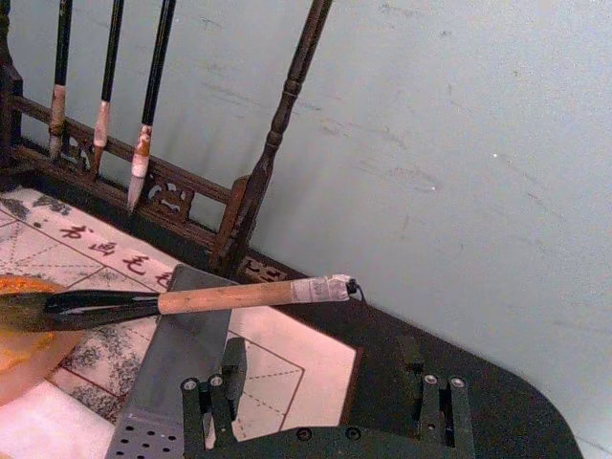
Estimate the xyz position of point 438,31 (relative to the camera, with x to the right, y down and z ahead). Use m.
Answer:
(0.120, -0.178, 0.334)

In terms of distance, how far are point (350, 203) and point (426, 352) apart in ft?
0.596

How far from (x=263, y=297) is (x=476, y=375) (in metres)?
0.302

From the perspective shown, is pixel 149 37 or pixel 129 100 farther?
pixel 129 100

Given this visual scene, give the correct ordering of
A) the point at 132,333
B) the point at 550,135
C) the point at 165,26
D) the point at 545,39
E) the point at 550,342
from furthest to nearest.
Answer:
the point at 550,342
the point at 550,135
the point at 545,39
the point at 132,333
the point at 165,26

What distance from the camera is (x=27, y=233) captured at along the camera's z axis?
1.126ft

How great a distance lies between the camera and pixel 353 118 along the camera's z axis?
1.252 feet

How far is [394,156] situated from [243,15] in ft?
0.682

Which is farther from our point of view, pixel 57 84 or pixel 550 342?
pixel 550 342

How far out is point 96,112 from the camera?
1.522 feet

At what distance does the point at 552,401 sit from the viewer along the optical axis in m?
0.430

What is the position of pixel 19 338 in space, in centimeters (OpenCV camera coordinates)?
(-17.6, 6.7, 23.1)

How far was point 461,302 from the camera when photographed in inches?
16.52

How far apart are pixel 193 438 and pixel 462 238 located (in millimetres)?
347

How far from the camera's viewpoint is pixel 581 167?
34.1 cm

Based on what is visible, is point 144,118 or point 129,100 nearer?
point 144,118

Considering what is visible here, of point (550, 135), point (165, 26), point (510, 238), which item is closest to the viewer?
point (165, 26)

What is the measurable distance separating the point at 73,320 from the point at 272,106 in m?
0.274

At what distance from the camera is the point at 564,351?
0.407 metres

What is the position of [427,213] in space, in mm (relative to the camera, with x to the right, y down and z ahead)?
(130, -17, 395)

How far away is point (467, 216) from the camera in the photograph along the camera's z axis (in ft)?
1.264

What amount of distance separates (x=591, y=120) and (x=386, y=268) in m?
0.234

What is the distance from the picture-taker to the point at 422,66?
1.140ft
